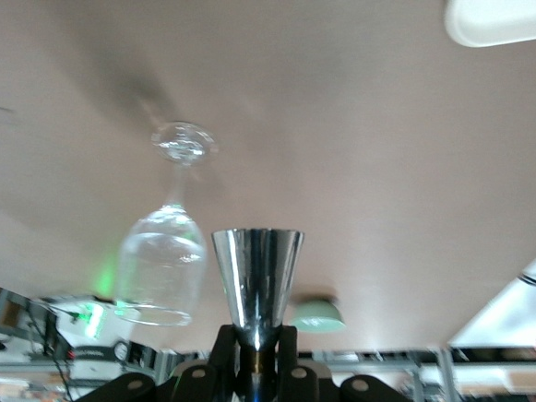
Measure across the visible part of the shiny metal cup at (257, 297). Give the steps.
Physical size: about 4.9 cm
Edges: (257, 229), (257, 350)
Apparent size = 350 - 229 = 121 px
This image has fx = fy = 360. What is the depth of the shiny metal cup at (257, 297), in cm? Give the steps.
Distance from the camera = focal length * physical size / apparent size = 360 * 4.9 / 121 = 14.6 cm
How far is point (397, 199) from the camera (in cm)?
49.1
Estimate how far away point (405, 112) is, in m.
0.35
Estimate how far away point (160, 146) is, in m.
0.40
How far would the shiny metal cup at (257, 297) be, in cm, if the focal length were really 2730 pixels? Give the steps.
Distance from the camera = focal length * physical size / apparent size = 2730 * 4.9 / 121 = 110.6 cm
